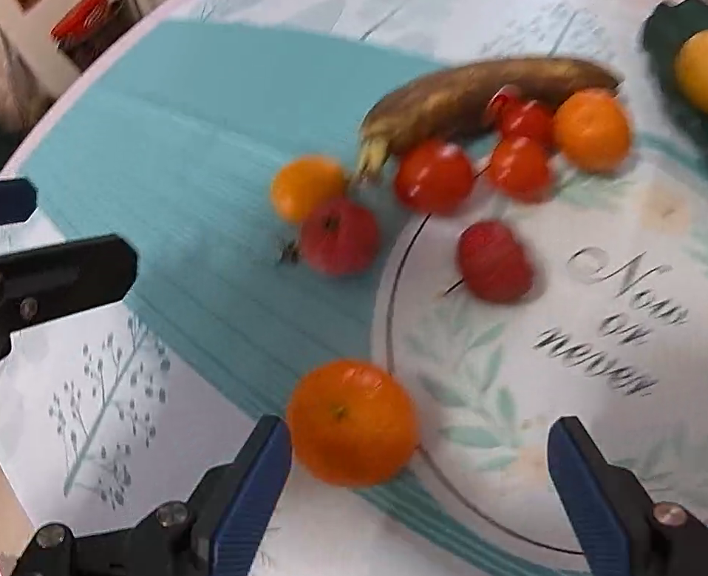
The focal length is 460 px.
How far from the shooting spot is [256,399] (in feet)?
0.616

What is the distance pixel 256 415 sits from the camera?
0.606 ft

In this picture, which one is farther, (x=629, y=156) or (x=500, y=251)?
(x=629, y=156)

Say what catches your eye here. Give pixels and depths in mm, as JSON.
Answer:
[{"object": "small red fruit", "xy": [493, 262], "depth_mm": 162}, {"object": "red apple", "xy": [339, 236], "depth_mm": 182}, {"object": "white round plate", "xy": [675, 424], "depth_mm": 139}, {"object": "brown banana", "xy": [477, 93], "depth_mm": 197}]

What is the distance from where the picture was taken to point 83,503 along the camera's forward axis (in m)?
0.185

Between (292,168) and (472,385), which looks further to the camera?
(292,168)

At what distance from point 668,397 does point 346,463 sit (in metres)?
0.128

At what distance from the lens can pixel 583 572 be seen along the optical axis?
12.6 cm

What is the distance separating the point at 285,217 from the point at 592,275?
0.460ft

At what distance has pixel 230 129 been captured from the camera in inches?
10.73

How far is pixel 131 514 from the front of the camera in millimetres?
178

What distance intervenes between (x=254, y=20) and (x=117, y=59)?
0.175 meters

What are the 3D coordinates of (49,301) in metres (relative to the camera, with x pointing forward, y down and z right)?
(0.089, 0.002, -0.073)

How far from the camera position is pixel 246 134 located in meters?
0.265

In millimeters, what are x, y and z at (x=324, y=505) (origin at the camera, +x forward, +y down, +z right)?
(162, 84, -14)

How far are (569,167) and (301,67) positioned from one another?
0.191 metres

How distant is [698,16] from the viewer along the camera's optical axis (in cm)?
21.5

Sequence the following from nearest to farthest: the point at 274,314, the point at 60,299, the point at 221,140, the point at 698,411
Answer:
the point at 60,299 < the point at 698,411 < the point at 274,314 < the point at 221,140
